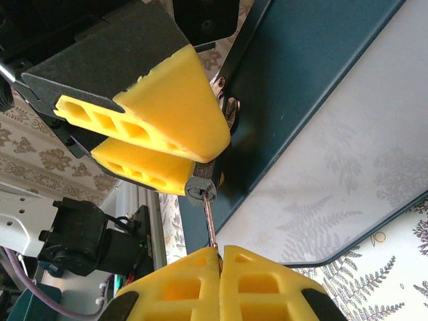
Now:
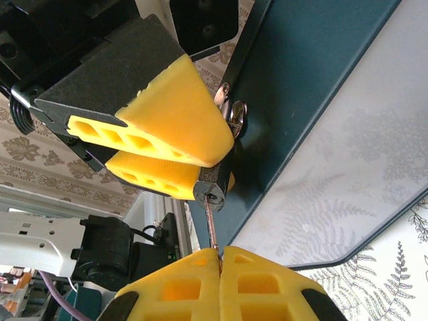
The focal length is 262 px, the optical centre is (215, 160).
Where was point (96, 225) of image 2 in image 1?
[69, 208]
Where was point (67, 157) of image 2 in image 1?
[40, 146]
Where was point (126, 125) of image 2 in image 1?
moved
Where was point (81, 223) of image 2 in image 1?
[54, 205]
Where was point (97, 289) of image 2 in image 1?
[56, 287]
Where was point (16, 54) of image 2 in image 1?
moved
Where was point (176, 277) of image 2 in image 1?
on the gripper
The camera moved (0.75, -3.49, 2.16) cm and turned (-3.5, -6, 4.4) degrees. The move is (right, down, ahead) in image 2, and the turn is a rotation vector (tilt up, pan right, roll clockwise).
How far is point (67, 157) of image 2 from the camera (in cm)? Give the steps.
Same point in image 1: (40, 146)
Lens distortion: small
With the camera's turn undone = (40, 146) rotated by (3.5, 6, -4.4) degrees = (76, 143)
Shift in y = 143 - 157 = -14 px
Pixels from centre = 143 - 160 = -17 px
Depth = (focal length * move down - pixels from centre * move ahead) / shift = (262 * (-3.49) - (-17) * 2.16) / (-14) = (-914.38 - (-36.72)) / (-14) = -877.66 / (-14) = 62.7 cm
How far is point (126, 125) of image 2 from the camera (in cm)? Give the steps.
Same point in image 1: it moved, so can't triangulate
Depth ~ 8.7 cm
